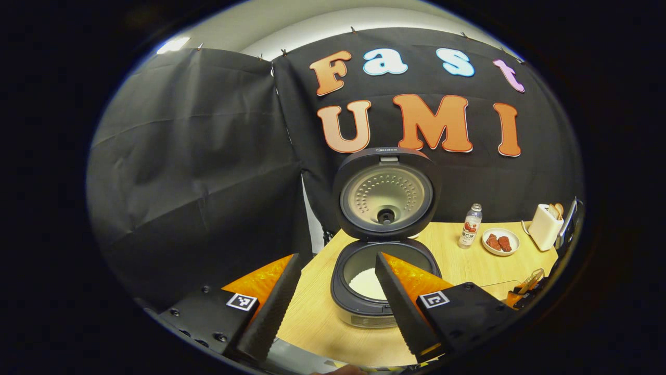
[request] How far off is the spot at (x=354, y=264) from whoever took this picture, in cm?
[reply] 37.8 cm
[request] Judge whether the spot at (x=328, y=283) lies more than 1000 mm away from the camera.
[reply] No
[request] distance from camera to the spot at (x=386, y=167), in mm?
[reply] 299 mm
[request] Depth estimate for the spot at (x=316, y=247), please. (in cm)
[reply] 144.9 cm
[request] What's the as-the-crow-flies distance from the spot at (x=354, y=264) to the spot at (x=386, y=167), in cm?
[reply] 27.5 cm
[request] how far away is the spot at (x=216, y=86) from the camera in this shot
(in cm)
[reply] 53.7 cm
